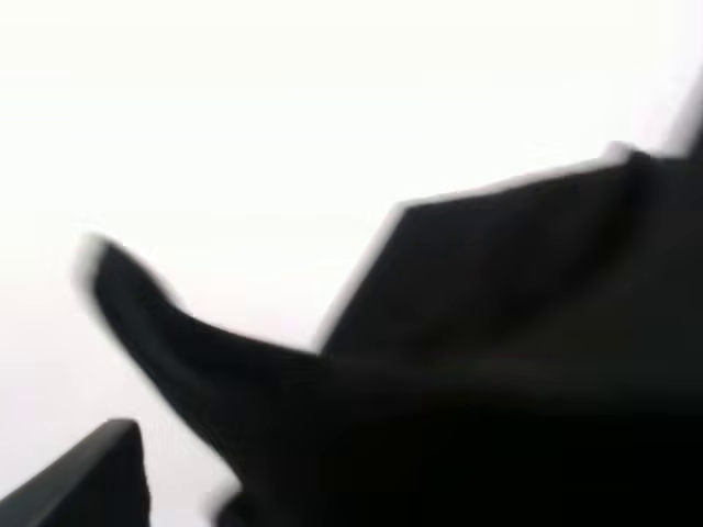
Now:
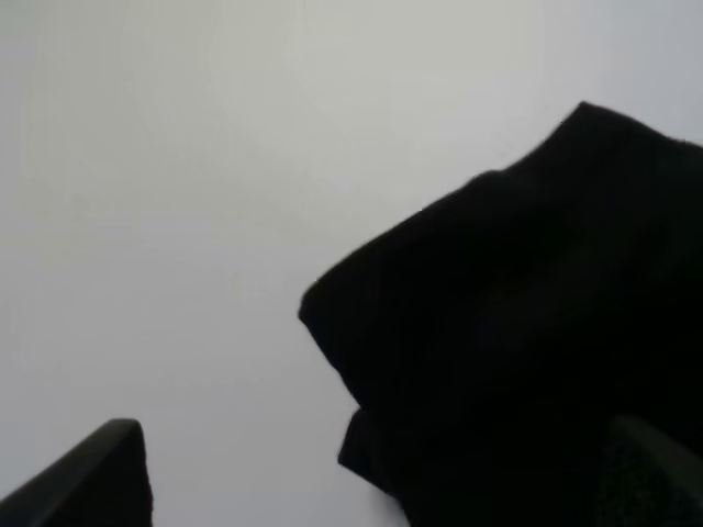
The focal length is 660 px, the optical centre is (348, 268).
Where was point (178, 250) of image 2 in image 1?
[22, 314]
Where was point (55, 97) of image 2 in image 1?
out of view
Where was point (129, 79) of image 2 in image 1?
out of view
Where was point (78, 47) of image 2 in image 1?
out of view
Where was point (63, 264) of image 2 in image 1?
out of view
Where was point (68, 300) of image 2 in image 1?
out of view
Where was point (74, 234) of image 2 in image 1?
out of view
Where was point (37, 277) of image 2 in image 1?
out of view
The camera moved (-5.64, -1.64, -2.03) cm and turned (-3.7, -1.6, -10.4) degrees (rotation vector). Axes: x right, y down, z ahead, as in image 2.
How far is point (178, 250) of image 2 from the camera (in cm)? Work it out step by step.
Match in image 1: (22, 314)
Lens distortion: small
Without the rotation = (22, 314) rotated by (3.7, 1.6, 10.4) degrees = (45, 214)
Shift in x = 45 - 178 = -133 px
Pixels from centre = 45 - 348 = -303 px
Depth = (focal length * move right - pixels from centre * move ahead) / shift = (660 * (-5.64) - (-303) * (-2.03)) / (-133) = (-3722.4 - 615.09) / (-133) = -4337.49 / (-133) = 32.6 cm
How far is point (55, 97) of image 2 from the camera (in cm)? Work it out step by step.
Match in image 1: out of view, so can't triangulate
Depth by eye: about 40.9 cm
